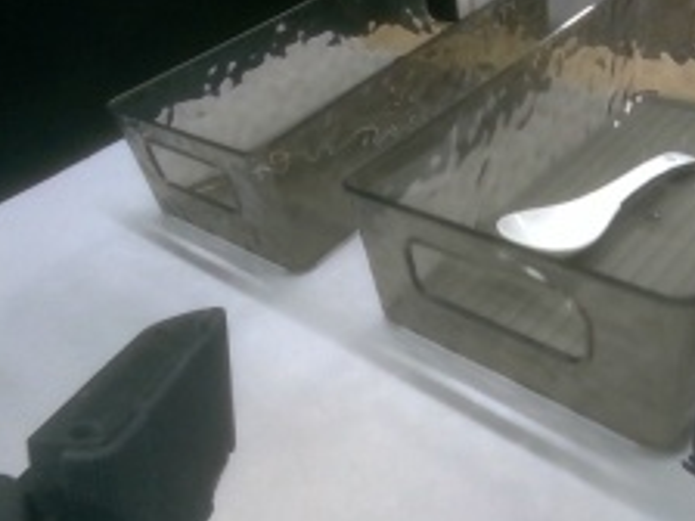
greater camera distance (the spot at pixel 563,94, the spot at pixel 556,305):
spot at pixel 563,94
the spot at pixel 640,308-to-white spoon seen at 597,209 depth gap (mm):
135
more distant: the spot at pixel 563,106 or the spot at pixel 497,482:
spot at pixel 563,106
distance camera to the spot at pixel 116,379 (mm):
76
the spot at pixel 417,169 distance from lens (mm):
314
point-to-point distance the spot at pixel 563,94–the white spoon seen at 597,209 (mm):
86
